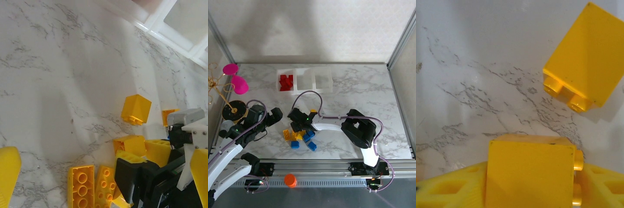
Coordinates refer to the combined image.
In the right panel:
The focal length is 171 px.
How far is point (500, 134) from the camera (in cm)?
10.8
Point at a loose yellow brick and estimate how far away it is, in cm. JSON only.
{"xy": [593, 56], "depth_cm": 7.5}
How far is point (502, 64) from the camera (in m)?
0.111
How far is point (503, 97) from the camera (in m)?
0.109
